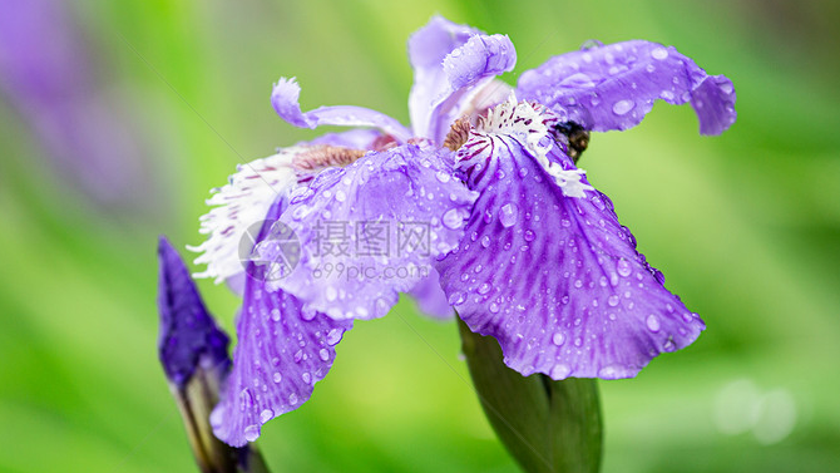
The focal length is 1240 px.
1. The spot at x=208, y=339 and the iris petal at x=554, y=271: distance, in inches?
About 2.6 inches.
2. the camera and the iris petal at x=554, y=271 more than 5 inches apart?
Yes.
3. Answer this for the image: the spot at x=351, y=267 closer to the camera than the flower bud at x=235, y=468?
Yes.
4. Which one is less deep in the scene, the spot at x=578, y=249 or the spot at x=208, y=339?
The spot at x=578, y=249.
